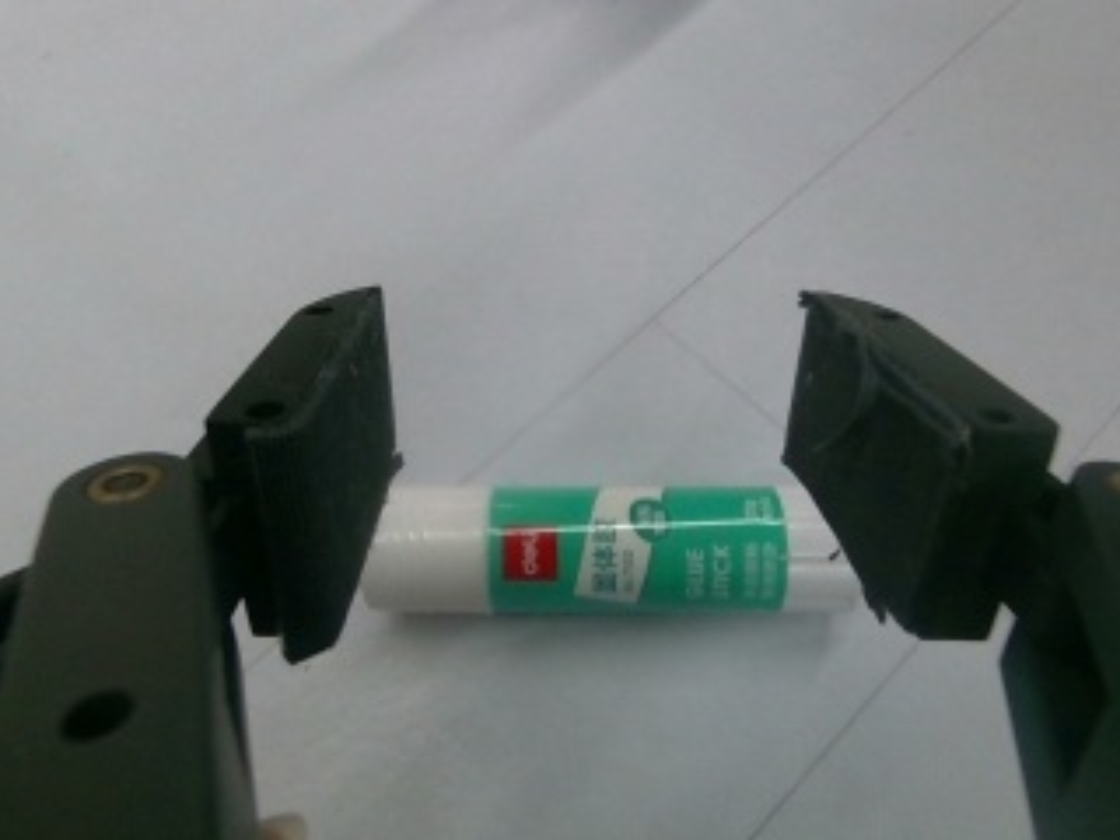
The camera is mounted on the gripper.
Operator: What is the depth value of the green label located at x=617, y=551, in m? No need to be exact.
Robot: Roughly 0.14 metres.
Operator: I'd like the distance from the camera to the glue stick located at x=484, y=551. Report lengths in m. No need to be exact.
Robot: 0.15 metres from the camera.
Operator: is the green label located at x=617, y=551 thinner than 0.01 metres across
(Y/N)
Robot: N
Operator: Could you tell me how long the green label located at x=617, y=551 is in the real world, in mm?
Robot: That's around 56 millimetres.
